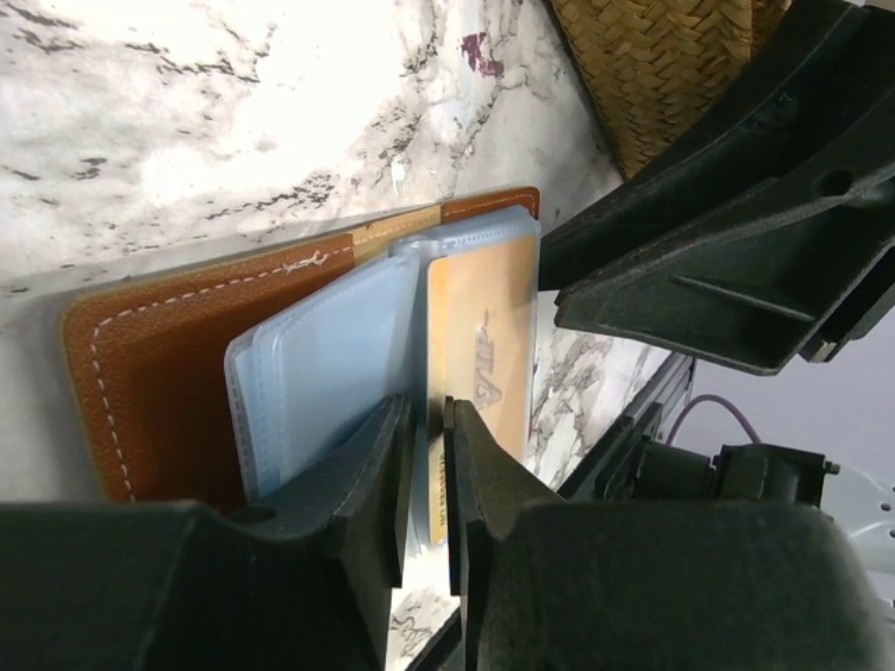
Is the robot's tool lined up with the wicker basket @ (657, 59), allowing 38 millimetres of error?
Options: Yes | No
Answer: No
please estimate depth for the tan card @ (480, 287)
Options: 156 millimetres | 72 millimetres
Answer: 156 millimetres
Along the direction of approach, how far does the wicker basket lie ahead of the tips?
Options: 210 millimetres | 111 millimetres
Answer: 111 millimetres
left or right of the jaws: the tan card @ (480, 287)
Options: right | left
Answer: right
